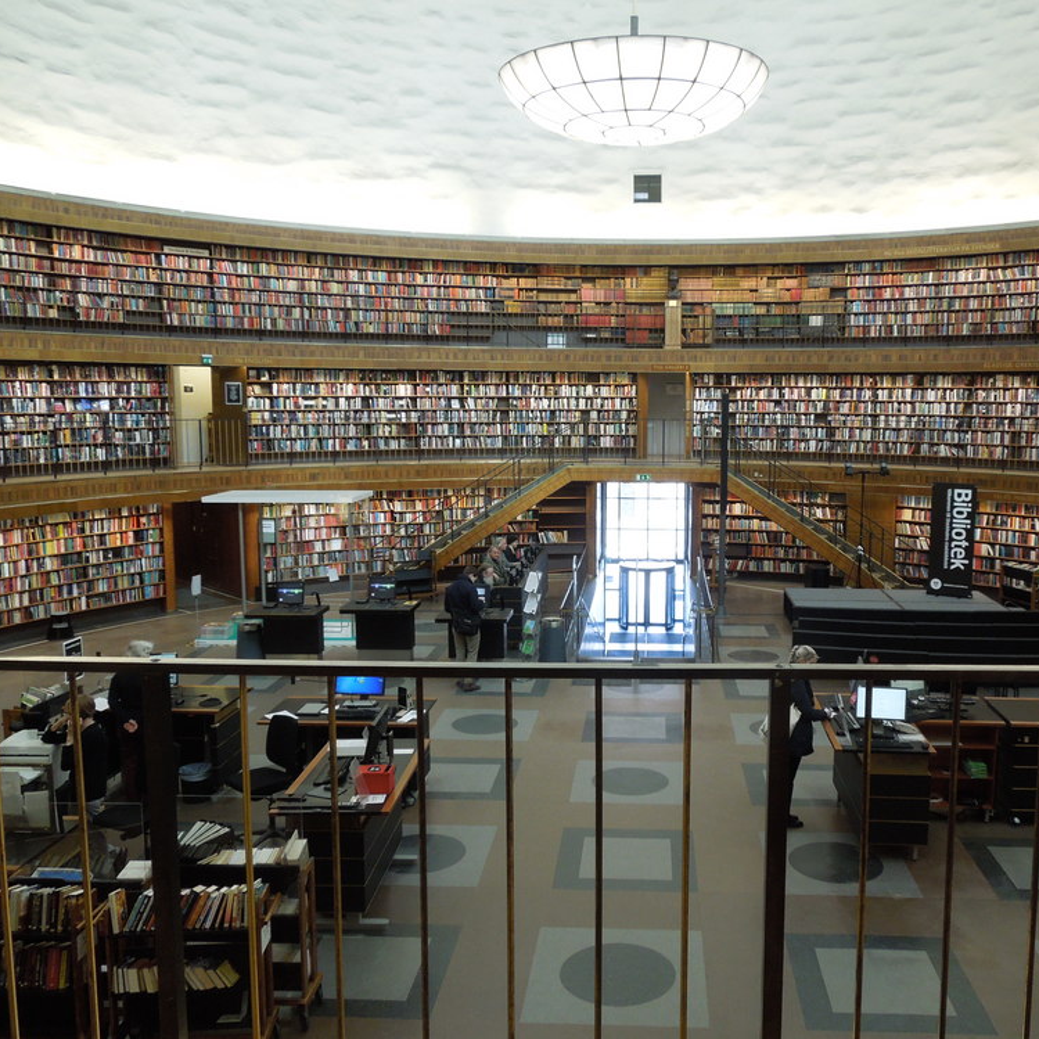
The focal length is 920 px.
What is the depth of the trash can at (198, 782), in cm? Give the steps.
Edges: (198, 762), (198, 802)
True size ~ 29.1 cm
Size in pixels = 802 - 762 = 40 px
Distance from the camera = focal length * true size / size in pixels = 920 * 29.1 / 40 = 669.3 cm
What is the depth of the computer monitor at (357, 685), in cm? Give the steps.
Edges: (334, 686), (385, 687)
True size ~ 37.8 cm
Size in pixels = sqrt((385 - 334)**2 + (687 - 686)**2) = 51 px
Distance from the camera = focal length * true size / size in pixels = 920 * 37.8 / 51 = 681.9 cm
